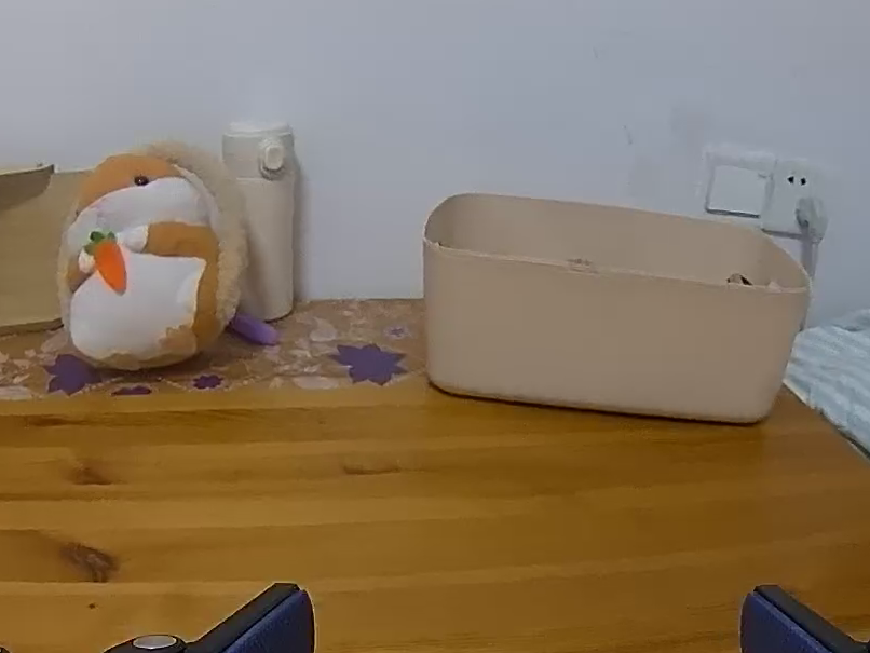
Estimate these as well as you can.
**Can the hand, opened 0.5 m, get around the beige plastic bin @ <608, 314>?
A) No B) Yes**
B

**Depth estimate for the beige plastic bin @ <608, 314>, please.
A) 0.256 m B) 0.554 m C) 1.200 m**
B

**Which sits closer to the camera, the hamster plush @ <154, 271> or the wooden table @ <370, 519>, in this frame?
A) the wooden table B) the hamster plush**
A

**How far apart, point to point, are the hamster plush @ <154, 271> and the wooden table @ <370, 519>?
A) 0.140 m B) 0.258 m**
B

